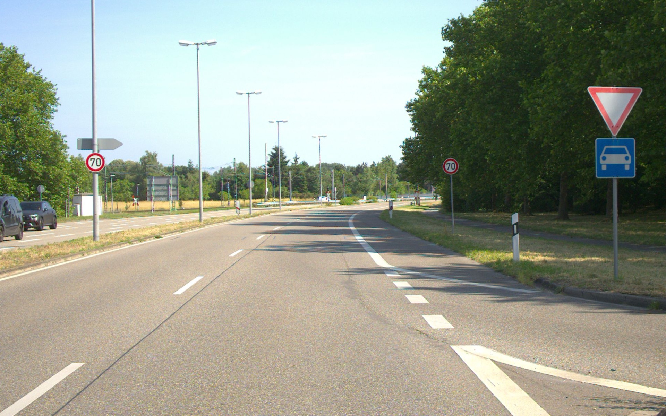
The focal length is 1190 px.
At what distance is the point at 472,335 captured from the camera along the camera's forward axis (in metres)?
12.9

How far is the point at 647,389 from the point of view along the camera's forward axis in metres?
9.29

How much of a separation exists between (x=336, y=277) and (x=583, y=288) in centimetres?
585

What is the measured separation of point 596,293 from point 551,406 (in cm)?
883

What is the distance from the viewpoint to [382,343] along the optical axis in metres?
12.3

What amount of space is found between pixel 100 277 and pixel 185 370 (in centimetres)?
1253

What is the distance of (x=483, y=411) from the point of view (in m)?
8.40

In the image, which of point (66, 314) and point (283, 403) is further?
point (66, 314)

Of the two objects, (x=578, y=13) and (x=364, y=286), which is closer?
(x=364, y=286)

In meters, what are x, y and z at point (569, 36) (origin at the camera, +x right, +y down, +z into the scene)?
(9.19, -6.43, 45.82)

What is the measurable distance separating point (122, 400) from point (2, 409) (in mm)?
863

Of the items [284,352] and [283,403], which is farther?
[284,352]

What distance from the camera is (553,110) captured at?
47.1 meters

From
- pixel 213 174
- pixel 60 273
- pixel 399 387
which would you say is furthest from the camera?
pixel 213 174

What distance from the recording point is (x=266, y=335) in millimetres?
12959

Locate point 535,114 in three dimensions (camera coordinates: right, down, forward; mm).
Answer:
(9797, -4226, 56908)

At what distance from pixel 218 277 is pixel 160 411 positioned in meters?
13.7

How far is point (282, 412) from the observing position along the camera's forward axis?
27.5 ft

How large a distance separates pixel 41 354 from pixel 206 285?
890cm

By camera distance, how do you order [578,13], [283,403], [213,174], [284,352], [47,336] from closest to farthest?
[283,403] < [284,352] < [47,336] < [578,13] < [213,174]

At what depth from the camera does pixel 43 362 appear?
35.9ft

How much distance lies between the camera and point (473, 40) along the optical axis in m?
62.6

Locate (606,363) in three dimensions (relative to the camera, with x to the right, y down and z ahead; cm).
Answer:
(250, 144, 1078)
